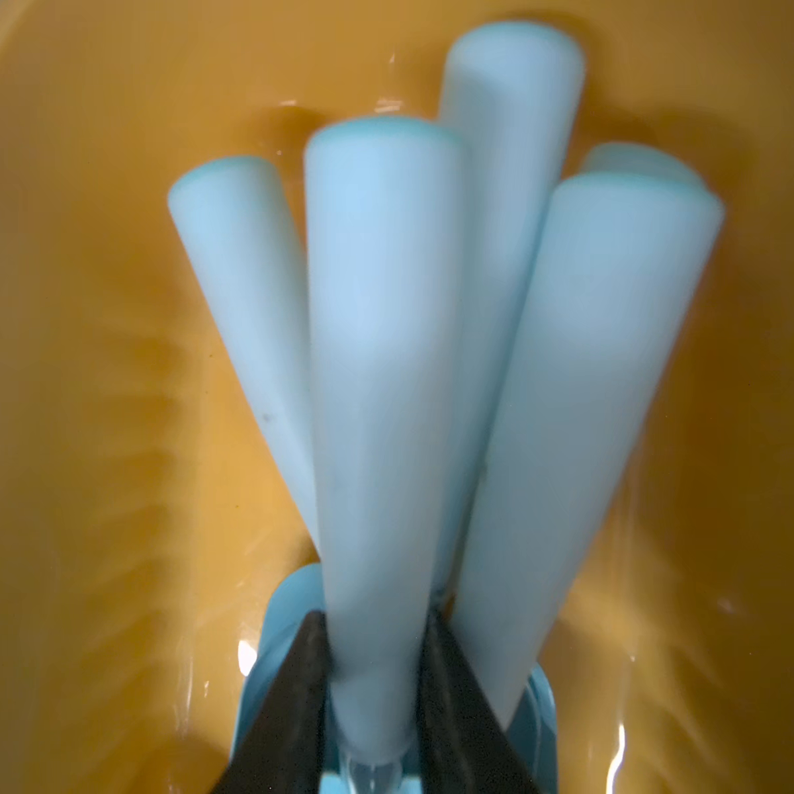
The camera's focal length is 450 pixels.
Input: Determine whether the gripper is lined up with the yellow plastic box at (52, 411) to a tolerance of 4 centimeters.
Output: no
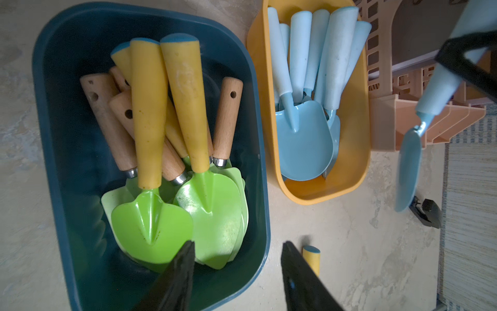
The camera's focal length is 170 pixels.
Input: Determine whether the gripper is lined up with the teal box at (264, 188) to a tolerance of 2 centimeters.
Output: no
